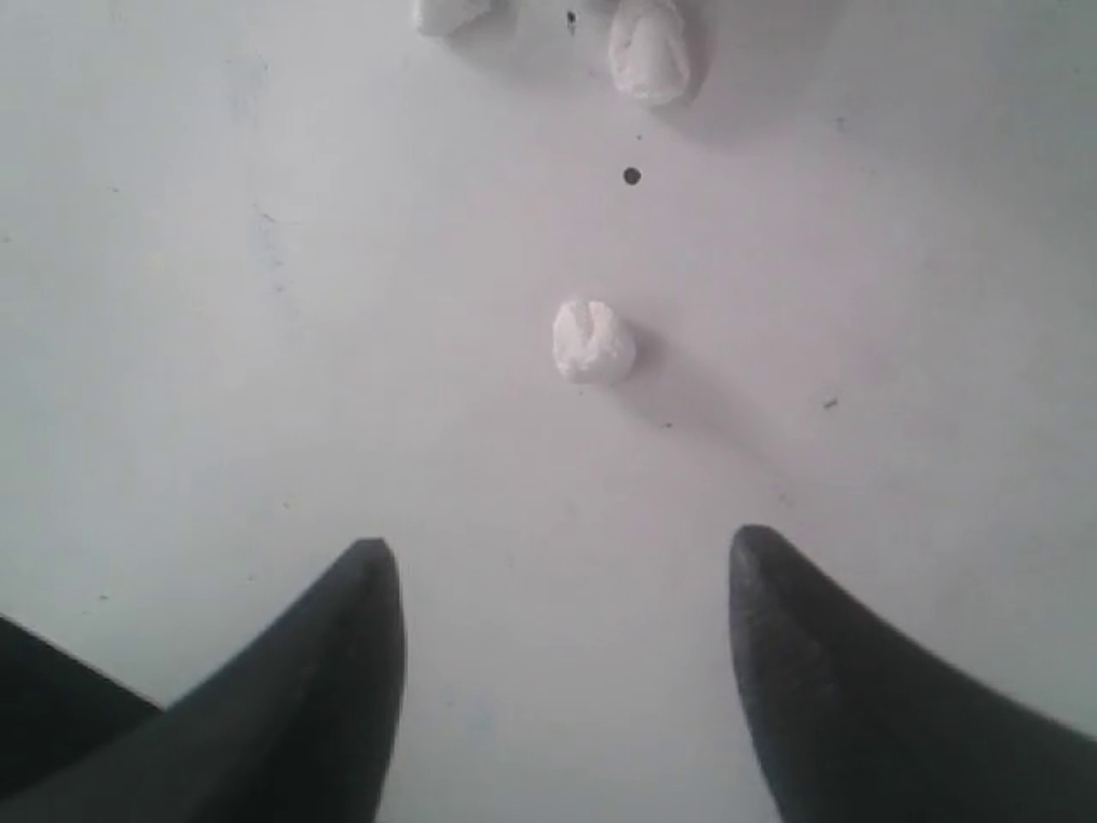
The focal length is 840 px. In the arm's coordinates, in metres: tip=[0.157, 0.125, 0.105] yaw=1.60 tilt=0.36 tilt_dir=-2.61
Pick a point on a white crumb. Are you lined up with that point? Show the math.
White crumb: at (592, 340)
Going straight down, the gripper lands at: (613, 492)
Error right in the image ≈ -0.005 m
Error up in the image ≈ 0.038 m
Image right, in the arm's axes = (cos(yaw), sin(yaw)) = (cos(1.60), sin(1.60)) = (-0.029, 1.000)
Image up, in the arm's axes = (-sin(yaw), cos(yaw)) = (-1.000, -0.029)
Move = error right × image right + error up × image up = -0.005 × (-0.029, 1.000) + 0.038 × (-1.000, -0.029) = (-0.038, -0.006) m
Target = tip + move = (0.157, 0.125) + (-0.038, -0.006) = (0.119, 0.119) m
Length of the move = √((-0.038)² + (-0.006)²) = 0.038 m
Lined up (within 0.02 m)? 0.038 ≥ 0.02, so no
